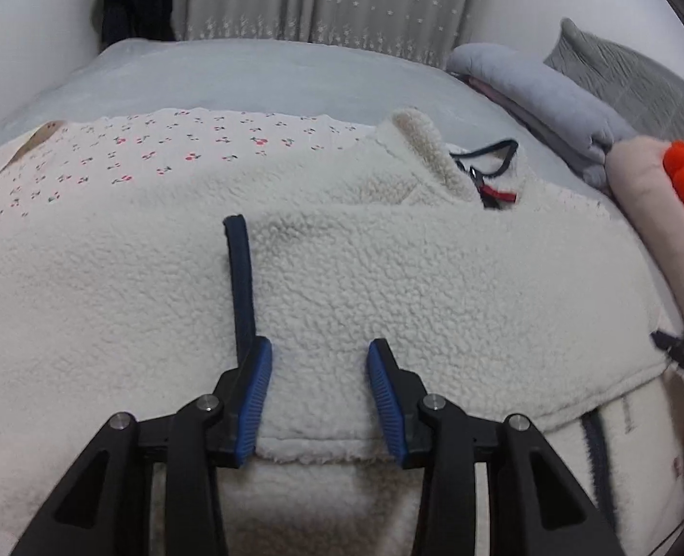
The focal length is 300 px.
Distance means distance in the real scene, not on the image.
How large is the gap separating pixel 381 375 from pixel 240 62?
0.645 meters

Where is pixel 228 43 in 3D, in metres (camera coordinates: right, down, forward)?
(-0.335, -0.737, 0.666)

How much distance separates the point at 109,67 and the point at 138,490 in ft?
2.941

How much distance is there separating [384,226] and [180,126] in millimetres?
225

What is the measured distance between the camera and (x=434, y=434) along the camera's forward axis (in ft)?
0.228

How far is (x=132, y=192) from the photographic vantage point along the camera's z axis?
157 mm

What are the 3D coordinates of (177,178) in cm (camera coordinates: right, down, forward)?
(-11.3, -7.0, 17.6)

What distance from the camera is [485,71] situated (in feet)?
2.434

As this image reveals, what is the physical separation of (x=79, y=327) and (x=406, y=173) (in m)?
0.225

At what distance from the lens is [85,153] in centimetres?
18.1

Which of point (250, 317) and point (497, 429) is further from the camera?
point (250, 317)

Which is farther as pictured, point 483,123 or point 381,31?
point 381,31

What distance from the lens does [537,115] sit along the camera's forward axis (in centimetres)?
58.2

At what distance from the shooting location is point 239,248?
0.129 m

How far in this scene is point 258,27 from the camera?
49.51 inches

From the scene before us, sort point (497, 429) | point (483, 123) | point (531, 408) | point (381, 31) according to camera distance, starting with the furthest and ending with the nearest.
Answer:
1. point (381, 31)
2. point (483, 123)
3. point (531, 408)
4. point (497, 429)

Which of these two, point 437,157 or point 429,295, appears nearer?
point 429,295

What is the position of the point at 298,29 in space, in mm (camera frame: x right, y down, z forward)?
(-223, -1500, 1320)

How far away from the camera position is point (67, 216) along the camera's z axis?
0.128 metres

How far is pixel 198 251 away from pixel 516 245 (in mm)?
208

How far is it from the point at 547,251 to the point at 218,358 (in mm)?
243

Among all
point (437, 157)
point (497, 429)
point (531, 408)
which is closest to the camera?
point (497, 429)

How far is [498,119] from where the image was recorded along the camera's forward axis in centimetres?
59.3
